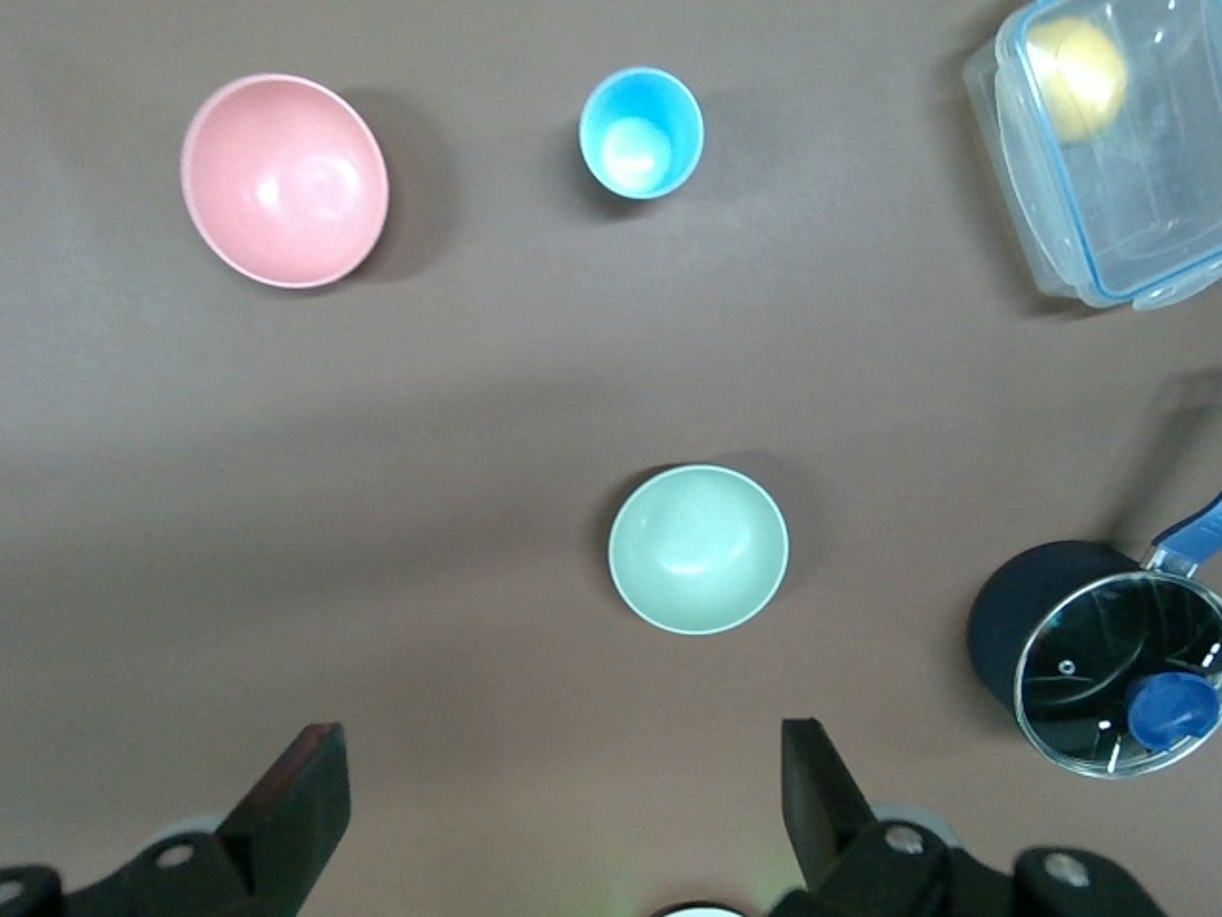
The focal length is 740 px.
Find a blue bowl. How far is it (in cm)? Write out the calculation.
Pixel: (642, 125)
Endpoints: (596, 88), (687, 179)
Span in pixels = √((687 - 596)² + (179 - 88)²) = 129 px
True span ≈ 8.4 cm
Depth = focal length × true span / span in pixels = 740 × 8.4 / 129 = 48.2 cm
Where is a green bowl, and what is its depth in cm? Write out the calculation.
Pixel: (697, 554)
Endpoints: (610, 549), (787, 549)
Span in pixels = 787 - 610 = 177 px
True span ≈ 14.1 cm
Depth = focal length × true span / span in pixels = 740 × 14.1 / 177 = 58.9 cm
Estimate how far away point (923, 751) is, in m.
0.658
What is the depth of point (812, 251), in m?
0.551
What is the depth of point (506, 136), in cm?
52.8
